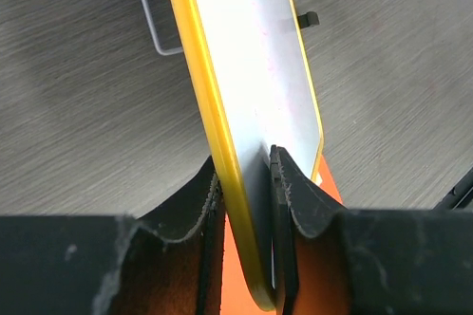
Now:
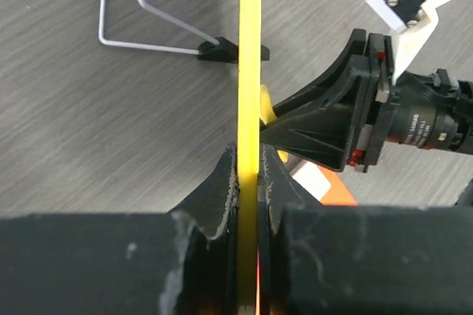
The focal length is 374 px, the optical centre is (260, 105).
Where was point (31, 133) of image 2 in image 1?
[32, 56]
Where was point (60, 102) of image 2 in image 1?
[69, 29]
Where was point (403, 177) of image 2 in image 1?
[392, 178]
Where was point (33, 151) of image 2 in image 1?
[31, 77]
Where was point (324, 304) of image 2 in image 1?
on the gripper
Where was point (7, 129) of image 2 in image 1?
[4, 46]
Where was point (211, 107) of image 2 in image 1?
hidden
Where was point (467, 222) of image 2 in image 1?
on the gripper
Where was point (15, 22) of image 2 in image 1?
out of view
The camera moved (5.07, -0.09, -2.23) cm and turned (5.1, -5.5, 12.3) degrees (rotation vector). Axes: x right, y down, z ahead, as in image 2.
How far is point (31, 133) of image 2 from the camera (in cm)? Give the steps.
In image 1: (32, 56)
Lens distortion: small
Corrected for the turn = (32, 56) rotated by (-5.1, 5.5, -12.3) degrees = (77, 134)
Shift in x = 77 - 31 = 46 px
Pixels from centre = 77 - 260 = -183 px
Depth = (focal length * move right - pixels from centre * move ahead) / shift = (374 * 5.07 - (-183) * (-2.23)) / 46 = (1896.18 - 408.09) / 46 = 1488.09 / 46 = 32.3 cm
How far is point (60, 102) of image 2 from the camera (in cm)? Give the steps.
In image 1: (69, 29)
Lens distortion: small
Corrected for the turn = (69, 29) rotated by (-5.1, 5.5, -12.3) degrees = (106, 102)
Shift in x = 106 - 60 = 46 px
Pixels from centre = 106 - 260 = -154 px
Depth = (focal length * move right - pixels from centre * move ahead) / shift = (374 * 5.07 - (-154) * (-2.23)) / 46 = (1896.18 - 343.42) / 46 = 1552.76 / 46 = 33.8 cm
